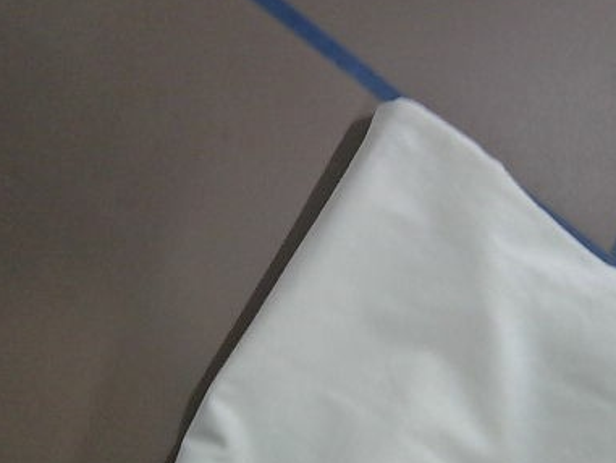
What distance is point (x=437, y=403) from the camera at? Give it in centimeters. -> 32.2
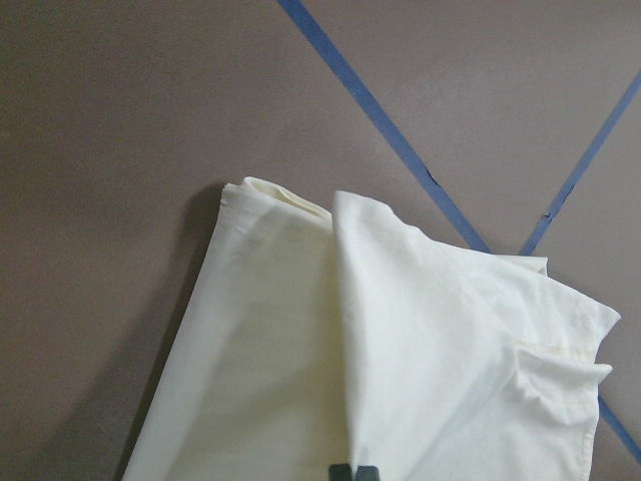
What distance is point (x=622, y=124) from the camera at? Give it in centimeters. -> 36.1
